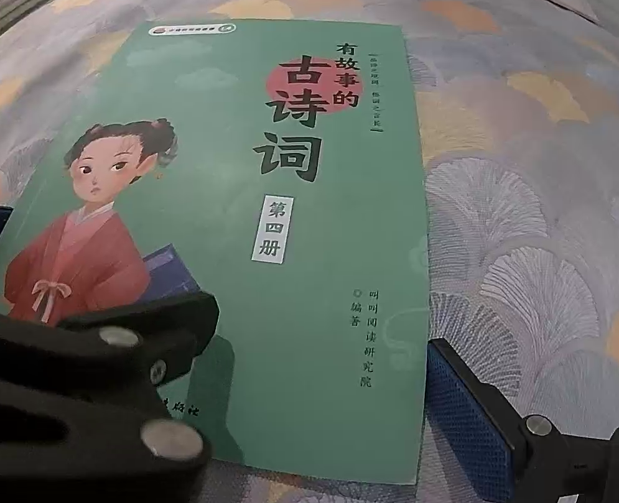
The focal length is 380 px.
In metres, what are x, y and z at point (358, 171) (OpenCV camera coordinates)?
(0.020, -0.032, 0.151)

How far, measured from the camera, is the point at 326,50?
0.19m

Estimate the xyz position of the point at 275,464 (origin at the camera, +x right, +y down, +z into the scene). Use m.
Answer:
(-0.008, 0.062, 0.100)

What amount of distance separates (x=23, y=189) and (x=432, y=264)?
7.06 inches

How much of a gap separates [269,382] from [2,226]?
13.4cm

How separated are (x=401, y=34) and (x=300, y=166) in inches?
5.22

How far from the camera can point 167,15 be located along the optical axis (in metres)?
0.22

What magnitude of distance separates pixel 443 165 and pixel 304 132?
2.44 inches

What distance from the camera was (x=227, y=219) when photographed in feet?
0.45

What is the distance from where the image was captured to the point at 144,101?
0.17m

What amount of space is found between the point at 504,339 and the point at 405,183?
0.233ft

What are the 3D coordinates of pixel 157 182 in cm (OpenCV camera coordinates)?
(-6.1, -2.8, 14.5)

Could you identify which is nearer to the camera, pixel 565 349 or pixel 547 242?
pixel 565 349

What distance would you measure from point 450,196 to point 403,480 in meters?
0.11

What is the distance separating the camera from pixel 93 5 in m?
0.24

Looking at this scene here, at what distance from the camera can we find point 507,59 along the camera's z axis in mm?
205

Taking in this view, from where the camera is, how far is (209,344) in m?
0.12

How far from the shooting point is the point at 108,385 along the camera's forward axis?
0.195 feet

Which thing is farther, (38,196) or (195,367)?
(38,196)

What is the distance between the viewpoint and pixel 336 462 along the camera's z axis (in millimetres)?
100

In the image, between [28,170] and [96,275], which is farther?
[28,170]
